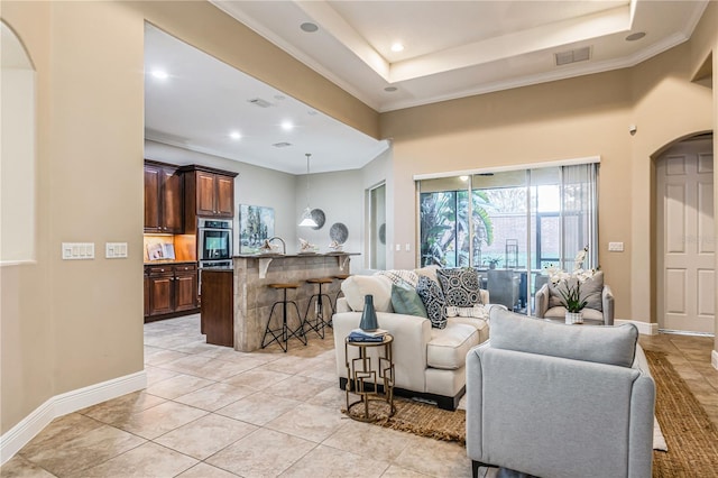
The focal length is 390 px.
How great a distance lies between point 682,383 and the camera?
337 centimetres

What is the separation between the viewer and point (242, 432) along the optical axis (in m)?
2.52

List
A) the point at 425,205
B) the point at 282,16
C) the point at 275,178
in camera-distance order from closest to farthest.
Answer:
the point at 282,16, the point at 425,205, the point at 275,178

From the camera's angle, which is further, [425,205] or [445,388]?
[425,205]

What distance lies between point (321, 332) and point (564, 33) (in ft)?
16.2

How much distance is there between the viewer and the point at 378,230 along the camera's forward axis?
28.7ft

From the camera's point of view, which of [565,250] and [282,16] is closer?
[282,16]

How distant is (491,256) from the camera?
245 inches

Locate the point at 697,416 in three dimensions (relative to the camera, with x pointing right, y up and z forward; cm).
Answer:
(235, -123, 272)

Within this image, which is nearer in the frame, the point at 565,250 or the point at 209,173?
the point at 565,250

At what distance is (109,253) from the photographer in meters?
3.06

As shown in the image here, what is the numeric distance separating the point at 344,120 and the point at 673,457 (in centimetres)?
532

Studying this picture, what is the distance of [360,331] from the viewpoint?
2834 mm

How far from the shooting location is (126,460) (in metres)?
2.19

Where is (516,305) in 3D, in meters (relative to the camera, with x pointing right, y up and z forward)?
(2.43, -1.03, 6.04)

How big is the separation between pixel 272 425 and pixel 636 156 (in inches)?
217

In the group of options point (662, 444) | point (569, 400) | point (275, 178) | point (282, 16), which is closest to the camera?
point (569, 400)

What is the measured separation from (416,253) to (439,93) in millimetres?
2654

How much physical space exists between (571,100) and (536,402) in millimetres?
5181

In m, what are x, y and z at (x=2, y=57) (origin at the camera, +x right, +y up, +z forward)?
(-2.31, 1.17, 2.54)

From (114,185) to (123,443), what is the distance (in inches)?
74.4

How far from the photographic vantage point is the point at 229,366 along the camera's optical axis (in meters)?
3.95

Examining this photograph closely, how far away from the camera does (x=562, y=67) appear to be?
217 inches
